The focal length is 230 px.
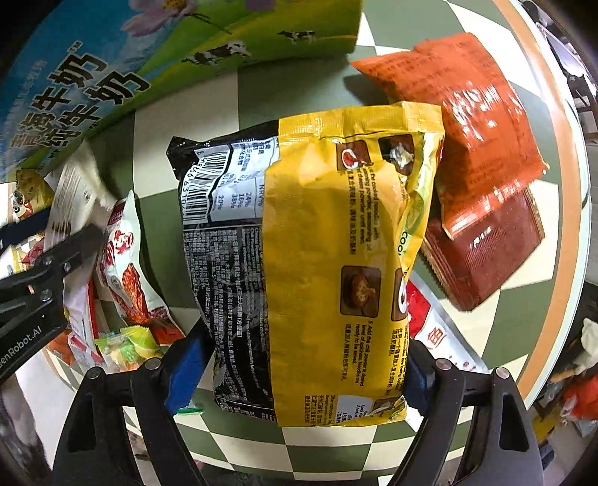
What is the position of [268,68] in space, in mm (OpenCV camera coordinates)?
(-16, -97, 92)

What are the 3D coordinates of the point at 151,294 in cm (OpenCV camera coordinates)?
(-9.3, 2.6, 12.5)

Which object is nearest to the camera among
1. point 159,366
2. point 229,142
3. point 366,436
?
point 159,366

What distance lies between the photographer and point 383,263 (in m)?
0.065

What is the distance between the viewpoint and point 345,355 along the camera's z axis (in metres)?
0.071

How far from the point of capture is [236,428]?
157 millimetres

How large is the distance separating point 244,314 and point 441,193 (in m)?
0.104

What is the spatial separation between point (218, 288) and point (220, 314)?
0.010 meters

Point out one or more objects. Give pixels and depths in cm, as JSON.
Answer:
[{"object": "small candy bag", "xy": [127, 345], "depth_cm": 12.3}]

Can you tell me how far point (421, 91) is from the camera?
8.1 centimetres

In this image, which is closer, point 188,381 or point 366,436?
point 188,381

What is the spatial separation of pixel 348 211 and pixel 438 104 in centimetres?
8.5

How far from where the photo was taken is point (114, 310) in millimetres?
143

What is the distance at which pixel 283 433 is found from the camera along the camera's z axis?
151 millimetres

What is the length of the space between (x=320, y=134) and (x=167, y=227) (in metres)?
0.097

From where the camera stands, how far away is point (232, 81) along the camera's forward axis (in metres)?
0.095

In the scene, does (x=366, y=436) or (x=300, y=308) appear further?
(x=366, y=436)

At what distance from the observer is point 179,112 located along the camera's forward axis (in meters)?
0.102
